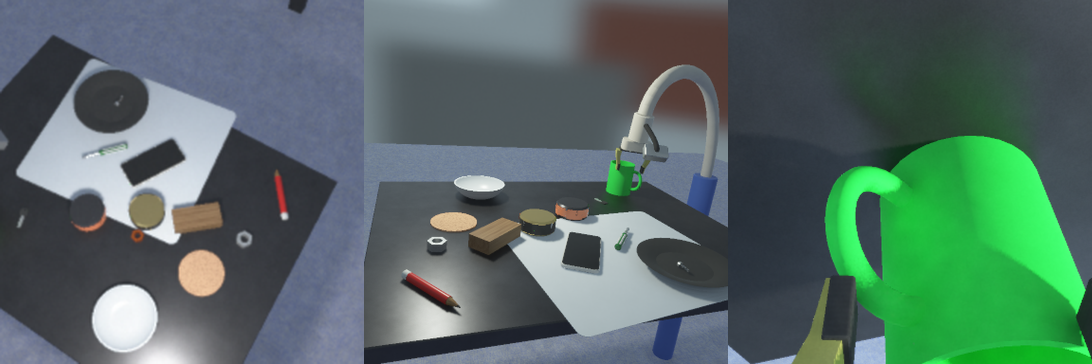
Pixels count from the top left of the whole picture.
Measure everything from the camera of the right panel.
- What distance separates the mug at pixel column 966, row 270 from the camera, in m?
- 0.156 meters from the camera.
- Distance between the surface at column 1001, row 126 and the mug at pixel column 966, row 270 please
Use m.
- Around 0.075 meters.
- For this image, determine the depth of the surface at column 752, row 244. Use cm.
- Approximately 24.4 centimeters.
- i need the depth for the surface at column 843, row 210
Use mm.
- 154 millimeters.
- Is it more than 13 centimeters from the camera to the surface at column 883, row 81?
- Yes.
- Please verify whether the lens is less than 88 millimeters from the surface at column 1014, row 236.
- No.
